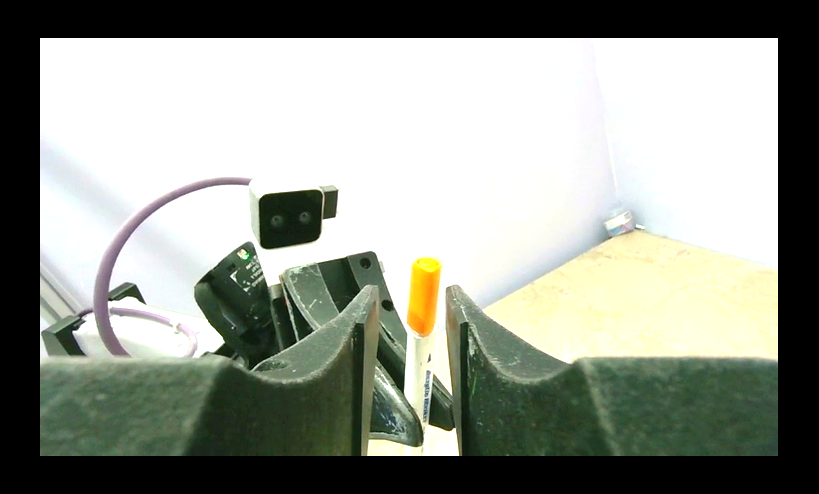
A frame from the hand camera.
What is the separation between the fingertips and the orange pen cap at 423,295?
0.2 inches
